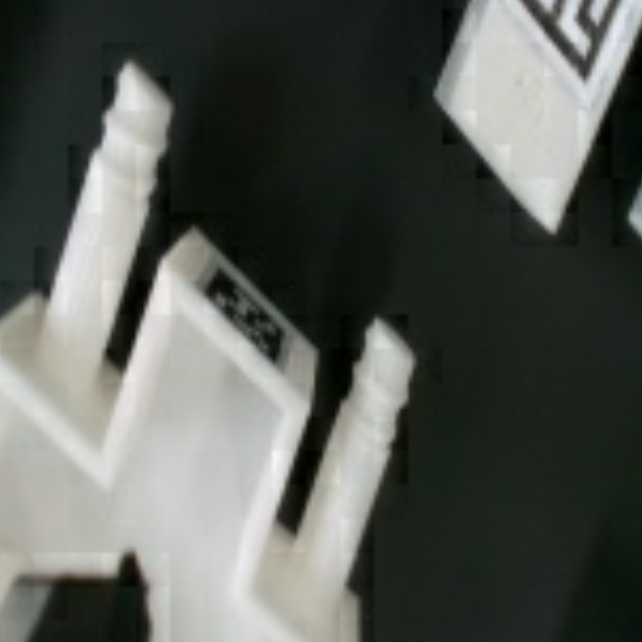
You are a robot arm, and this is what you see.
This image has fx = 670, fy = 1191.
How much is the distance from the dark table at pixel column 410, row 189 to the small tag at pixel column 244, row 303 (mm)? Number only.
48
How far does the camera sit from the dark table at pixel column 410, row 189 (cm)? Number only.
18
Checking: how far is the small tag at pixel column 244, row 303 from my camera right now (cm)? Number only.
17
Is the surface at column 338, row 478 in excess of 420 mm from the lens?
No.
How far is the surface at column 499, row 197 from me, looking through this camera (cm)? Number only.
18
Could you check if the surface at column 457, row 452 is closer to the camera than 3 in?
No.
